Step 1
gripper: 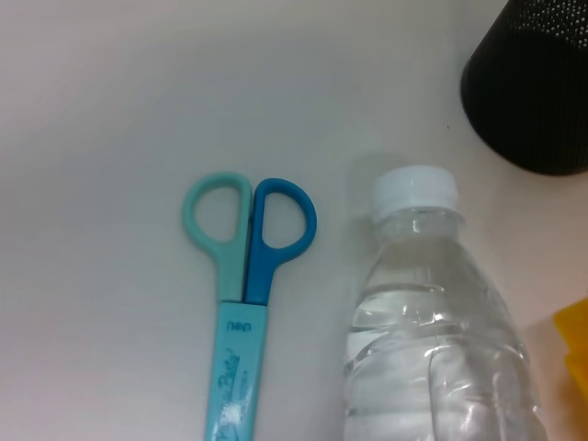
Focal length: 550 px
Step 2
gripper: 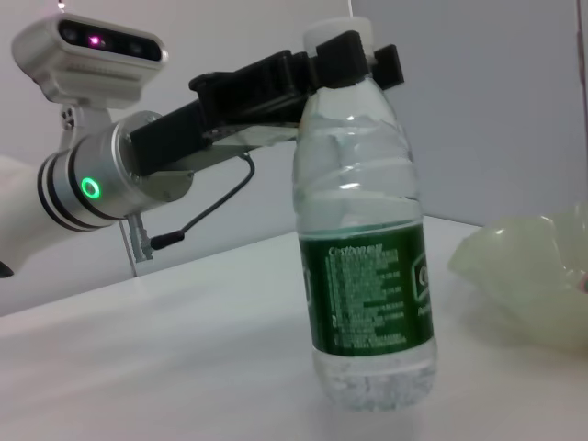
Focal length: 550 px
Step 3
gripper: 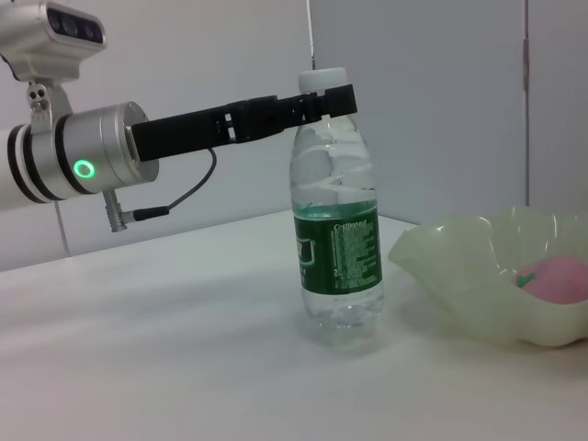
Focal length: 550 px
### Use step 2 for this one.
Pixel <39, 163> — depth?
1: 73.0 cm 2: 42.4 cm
1

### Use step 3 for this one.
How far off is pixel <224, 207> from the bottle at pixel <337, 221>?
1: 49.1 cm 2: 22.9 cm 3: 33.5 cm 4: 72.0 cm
1

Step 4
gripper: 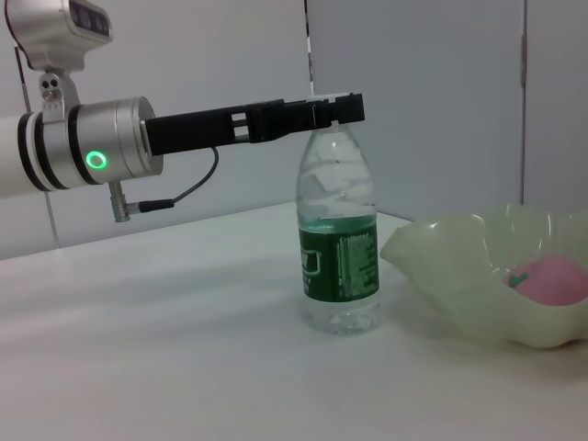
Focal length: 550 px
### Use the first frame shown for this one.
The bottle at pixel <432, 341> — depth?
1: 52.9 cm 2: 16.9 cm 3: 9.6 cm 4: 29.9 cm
2

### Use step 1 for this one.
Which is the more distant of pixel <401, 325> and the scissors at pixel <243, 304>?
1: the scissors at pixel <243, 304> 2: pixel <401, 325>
1

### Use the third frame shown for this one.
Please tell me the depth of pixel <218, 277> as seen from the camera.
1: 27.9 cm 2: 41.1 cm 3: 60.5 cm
3

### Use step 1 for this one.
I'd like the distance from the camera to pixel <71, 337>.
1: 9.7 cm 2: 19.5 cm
2

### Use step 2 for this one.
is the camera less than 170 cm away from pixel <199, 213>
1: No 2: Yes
2

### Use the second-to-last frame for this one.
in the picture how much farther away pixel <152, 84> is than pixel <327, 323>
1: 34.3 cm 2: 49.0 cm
1

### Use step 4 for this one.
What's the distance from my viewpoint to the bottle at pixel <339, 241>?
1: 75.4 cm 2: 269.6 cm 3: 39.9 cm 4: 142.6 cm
3

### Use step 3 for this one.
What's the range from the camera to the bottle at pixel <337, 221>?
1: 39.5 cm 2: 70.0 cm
1

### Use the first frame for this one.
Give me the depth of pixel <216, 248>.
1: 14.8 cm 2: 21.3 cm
2

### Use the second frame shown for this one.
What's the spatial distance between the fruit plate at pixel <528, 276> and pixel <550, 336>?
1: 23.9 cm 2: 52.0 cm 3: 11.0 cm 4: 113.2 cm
3

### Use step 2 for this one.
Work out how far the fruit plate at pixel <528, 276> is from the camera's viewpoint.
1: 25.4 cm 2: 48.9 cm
2

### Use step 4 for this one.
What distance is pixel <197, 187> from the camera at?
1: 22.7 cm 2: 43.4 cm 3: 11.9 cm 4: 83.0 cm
4

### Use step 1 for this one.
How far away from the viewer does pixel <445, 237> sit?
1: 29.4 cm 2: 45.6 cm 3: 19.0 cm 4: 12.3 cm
3

